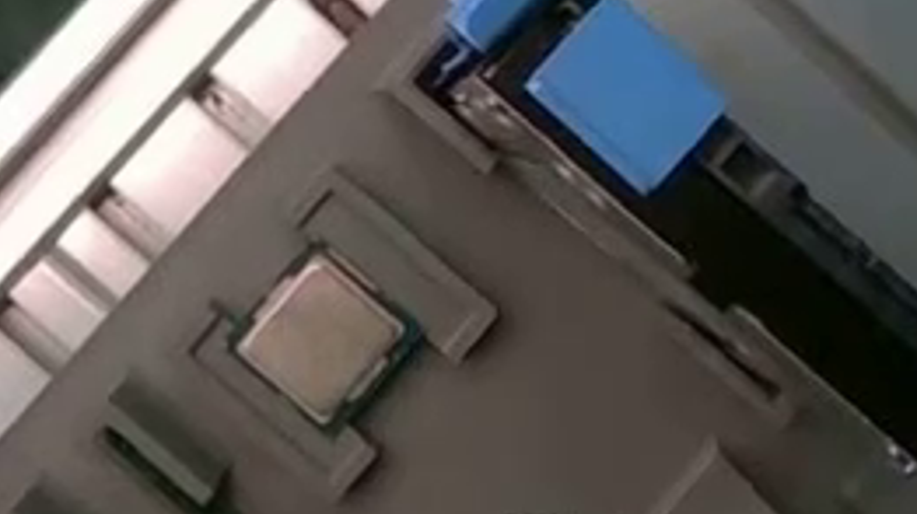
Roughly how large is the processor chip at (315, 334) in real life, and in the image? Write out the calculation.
Actual size ≈ 3.6 cm
Edge pixels: (269, 293), (373, 387)
Size in the image = √((373 - 269)² + (387 - 293)²) = 140 px
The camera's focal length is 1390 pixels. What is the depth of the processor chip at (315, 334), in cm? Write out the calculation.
Distance = focal length × actual size / size in the image = 1390 × 3.6 / 140 = 35.7 cm
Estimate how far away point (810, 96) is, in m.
0.379
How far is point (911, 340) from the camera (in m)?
0.222
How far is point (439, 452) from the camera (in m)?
0.362
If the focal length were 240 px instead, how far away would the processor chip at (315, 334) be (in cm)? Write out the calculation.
Distance = focal length × actual size / size in the image = 240 × 3.6 / 140 = 6.2 cm
